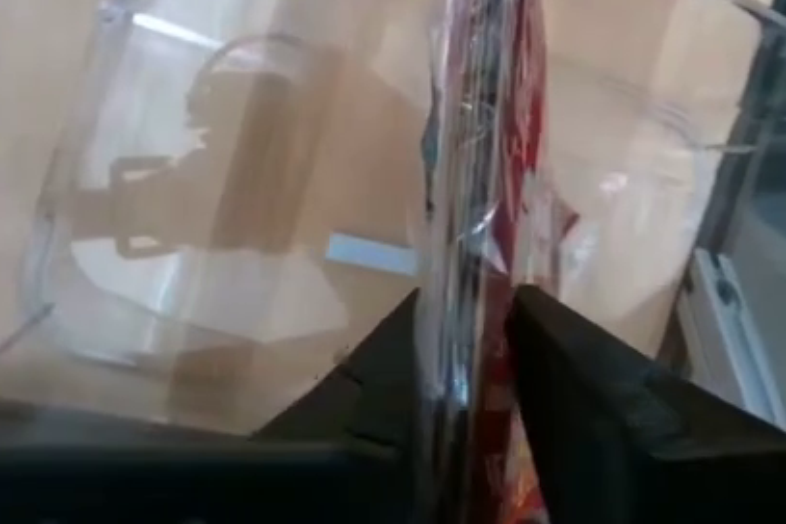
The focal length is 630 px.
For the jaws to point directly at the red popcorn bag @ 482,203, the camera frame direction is up.
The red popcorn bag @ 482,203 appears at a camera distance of 0.09 metres.
